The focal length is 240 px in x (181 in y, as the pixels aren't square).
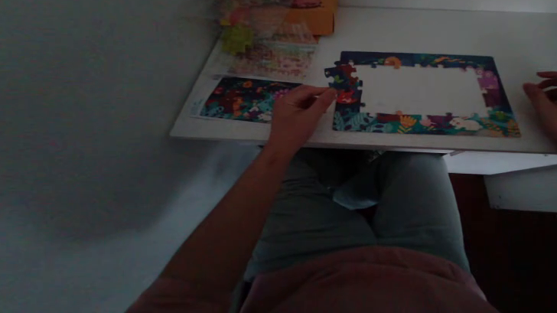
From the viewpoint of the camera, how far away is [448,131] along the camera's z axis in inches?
12.93

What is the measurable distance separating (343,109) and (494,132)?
0.844ft

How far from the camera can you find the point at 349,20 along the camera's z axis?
45.8 cm

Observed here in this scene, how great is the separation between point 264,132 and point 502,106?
1.384ft

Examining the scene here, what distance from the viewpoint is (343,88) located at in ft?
1.027

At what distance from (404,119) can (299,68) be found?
23.4 centimetres

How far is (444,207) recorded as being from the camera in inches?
17.42

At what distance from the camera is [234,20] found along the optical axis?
1.440 feet

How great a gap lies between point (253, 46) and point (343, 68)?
0.244 meters

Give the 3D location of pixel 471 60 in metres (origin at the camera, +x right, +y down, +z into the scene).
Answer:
(0.367, -0.237, 0.344)

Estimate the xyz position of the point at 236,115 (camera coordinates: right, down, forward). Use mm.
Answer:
(-70, -92, 430)

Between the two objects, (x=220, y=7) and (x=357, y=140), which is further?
(x=220, y=7)

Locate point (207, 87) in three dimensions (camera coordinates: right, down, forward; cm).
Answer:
(-12.7, -16.6, 45.2)

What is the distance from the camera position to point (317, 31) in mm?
427

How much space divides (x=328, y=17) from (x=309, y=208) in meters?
0.516

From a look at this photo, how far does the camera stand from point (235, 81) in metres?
0.453

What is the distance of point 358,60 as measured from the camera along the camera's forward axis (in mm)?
404

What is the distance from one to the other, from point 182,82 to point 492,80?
56.6 centimetres

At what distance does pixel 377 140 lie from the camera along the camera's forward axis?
357mm
